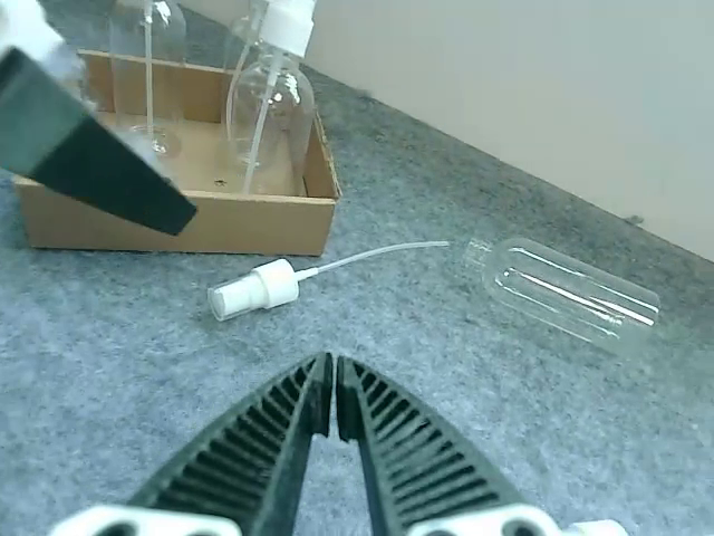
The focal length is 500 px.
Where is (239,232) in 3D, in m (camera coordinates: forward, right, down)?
(0.274, -0.071, -0.020)

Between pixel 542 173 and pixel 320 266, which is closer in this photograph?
pixel 320 266

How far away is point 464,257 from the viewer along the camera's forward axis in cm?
32.7

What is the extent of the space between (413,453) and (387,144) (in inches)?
14.20

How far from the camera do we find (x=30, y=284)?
9.43 inches

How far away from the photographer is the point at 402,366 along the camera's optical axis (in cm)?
25.4

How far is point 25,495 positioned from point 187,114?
0.912 feet

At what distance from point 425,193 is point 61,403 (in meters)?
0.269

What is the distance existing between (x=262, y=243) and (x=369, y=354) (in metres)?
0.088

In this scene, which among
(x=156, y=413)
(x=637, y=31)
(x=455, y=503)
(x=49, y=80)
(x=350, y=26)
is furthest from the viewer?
(x=350, y=26)

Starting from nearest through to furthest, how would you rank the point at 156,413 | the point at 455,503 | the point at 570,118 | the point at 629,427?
the point at 455,503 → the point at 156,413 → the point at 629,427 → the point at 570,118

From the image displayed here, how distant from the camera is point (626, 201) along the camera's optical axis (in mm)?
420

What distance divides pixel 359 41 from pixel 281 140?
24.0 cm

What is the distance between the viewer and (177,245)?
27.1cm

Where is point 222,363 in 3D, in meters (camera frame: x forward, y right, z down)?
(0.232, -0.068, 0.043)

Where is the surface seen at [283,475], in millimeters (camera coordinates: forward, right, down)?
(92, -16, 38)

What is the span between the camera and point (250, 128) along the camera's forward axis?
271 mm

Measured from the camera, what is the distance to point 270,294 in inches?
9.89

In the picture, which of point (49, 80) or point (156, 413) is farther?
point (156, 413)

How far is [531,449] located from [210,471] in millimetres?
190

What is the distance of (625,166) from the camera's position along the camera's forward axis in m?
0.407

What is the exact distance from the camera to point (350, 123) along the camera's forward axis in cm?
43.7

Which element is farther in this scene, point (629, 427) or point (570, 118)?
point (570, 118)
